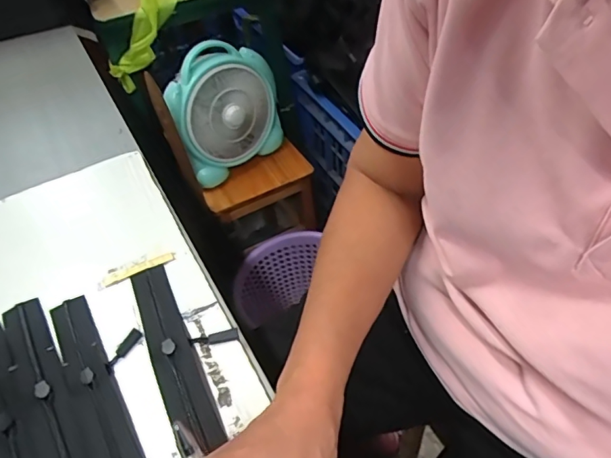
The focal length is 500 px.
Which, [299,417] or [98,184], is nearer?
[299,417]

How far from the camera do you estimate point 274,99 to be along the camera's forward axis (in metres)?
0.995

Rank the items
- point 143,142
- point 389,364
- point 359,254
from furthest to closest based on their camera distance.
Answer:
point 143,142 → point 389,364 → point 359,254

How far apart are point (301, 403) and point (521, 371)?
15.6 cm

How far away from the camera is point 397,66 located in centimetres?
30.7

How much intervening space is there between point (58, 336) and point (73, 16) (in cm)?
67.4

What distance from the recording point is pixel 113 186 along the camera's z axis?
58.4cm

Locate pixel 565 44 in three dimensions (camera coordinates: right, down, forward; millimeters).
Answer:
(98, -70, 187)

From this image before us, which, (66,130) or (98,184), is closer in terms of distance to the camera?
(98,184)

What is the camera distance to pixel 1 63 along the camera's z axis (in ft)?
2.534

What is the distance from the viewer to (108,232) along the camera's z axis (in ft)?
2.045

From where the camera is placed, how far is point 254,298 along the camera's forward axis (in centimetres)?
102.7

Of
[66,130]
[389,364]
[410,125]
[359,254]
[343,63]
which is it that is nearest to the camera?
[410,125]

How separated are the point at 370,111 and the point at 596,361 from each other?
210 millimetres

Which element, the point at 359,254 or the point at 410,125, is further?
the point at 359,254

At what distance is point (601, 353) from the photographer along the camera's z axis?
0.810 ft

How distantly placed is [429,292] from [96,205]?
404mm

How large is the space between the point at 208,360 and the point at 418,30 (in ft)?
0.907

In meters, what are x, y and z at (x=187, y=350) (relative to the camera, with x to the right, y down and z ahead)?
(-0.093, 0.095, 0.389)

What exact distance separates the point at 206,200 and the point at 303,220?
23.7 centimetres

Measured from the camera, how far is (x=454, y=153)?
271 millimetres

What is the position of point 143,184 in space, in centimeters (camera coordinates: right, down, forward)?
(-19.6, -5.4, 59.9)

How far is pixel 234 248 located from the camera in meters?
1.060
